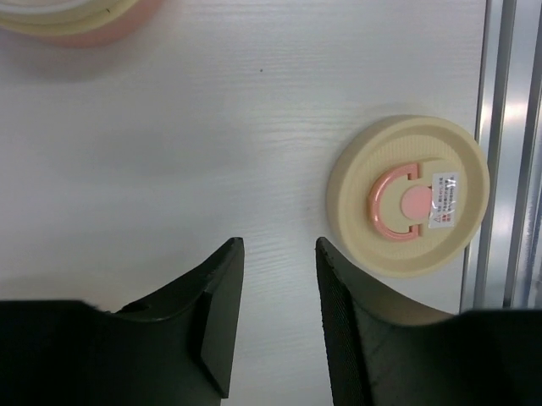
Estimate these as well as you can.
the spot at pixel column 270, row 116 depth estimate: 212 millimetres
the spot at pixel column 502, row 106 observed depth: 239 millimetres
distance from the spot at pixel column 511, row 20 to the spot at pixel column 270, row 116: 178 millimetres
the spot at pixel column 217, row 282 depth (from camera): 95 millimetres
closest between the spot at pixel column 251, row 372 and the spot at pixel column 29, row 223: the spot at pixel column 29, row 223
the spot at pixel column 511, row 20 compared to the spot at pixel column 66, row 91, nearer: the spot at pixel column 66, row 91
